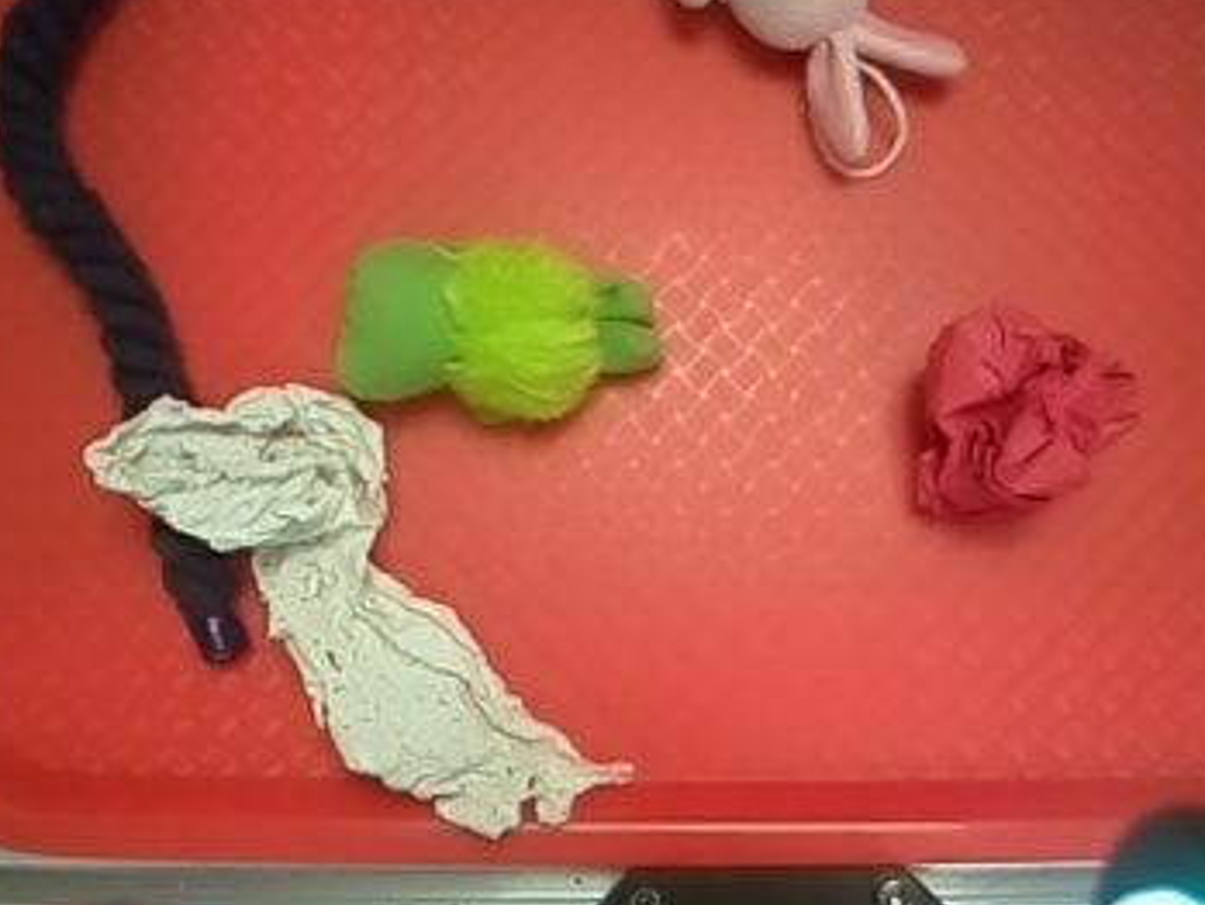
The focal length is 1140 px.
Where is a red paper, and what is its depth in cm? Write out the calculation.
Position in the image: (1016, 412)
Edges: (921, 411), (1134, 426)
Span in the image = sqrt((1134 - 921)^2 + (426 - 411)^2) = 214 px
Actual span: about 4.8 cm
Depth = focal length * actual span / span in the image = 1140 * 4.8 / 214 = 25.6 cm
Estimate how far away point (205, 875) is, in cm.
28.8
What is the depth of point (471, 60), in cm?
29.7
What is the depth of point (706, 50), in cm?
29.8
